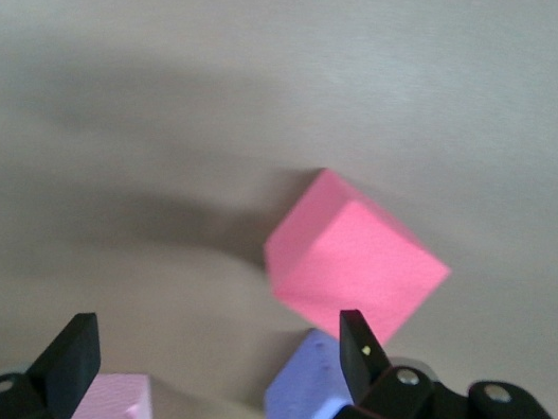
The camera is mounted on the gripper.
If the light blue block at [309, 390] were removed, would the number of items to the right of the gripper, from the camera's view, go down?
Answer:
Yes
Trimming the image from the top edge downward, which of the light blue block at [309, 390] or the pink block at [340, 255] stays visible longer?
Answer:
The light blue block
